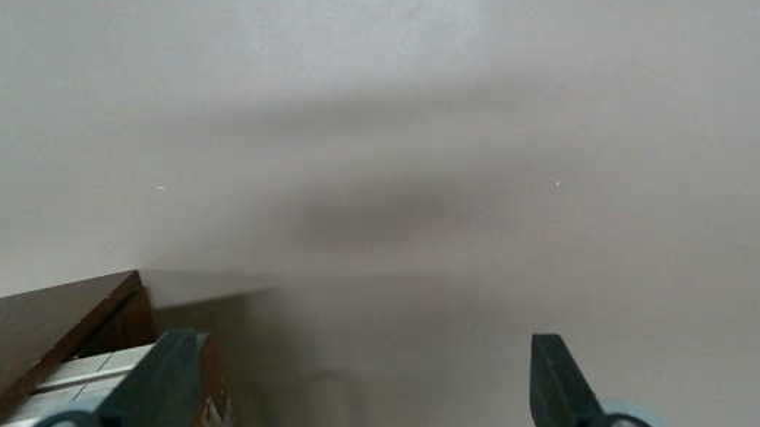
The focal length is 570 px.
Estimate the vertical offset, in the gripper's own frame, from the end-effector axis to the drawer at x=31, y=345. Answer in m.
down 0.122
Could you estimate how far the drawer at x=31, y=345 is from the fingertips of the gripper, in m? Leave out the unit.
0.325
